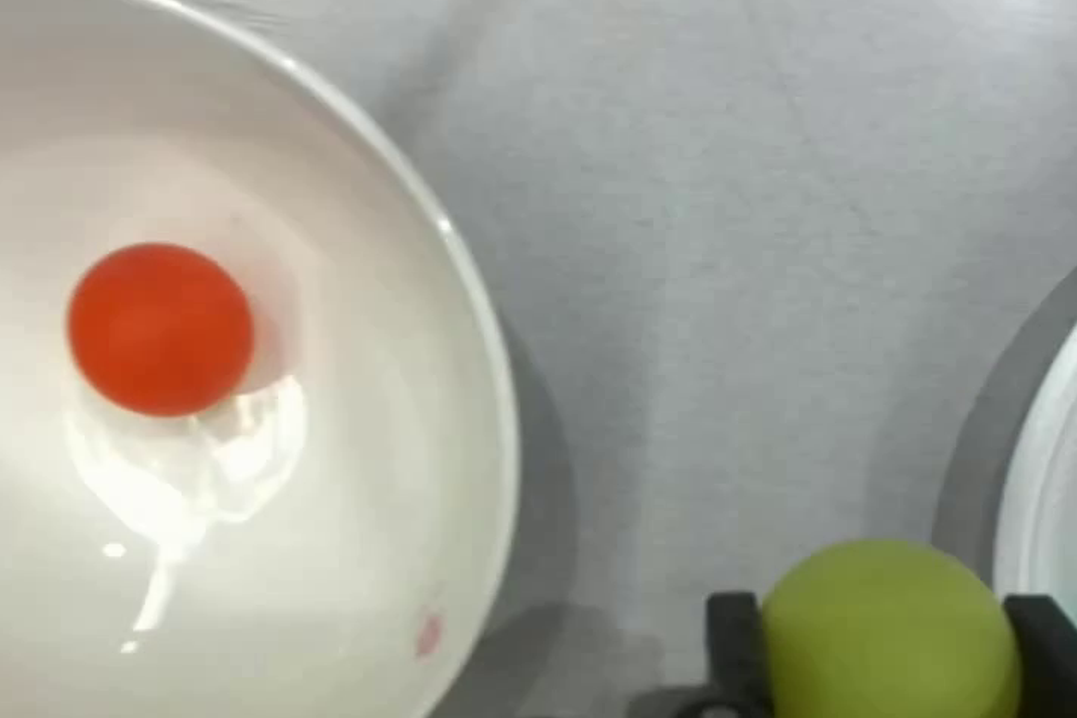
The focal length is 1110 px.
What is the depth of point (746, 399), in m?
0.30
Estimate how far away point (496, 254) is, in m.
0.29
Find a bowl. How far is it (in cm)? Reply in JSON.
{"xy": [91, 623], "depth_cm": 27.9}
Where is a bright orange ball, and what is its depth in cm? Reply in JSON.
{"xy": [158, 310], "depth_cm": 24.7}
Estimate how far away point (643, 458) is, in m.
0.30
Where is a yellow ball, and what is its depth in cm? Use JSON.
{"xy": [890, 638], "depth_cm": 15.3}
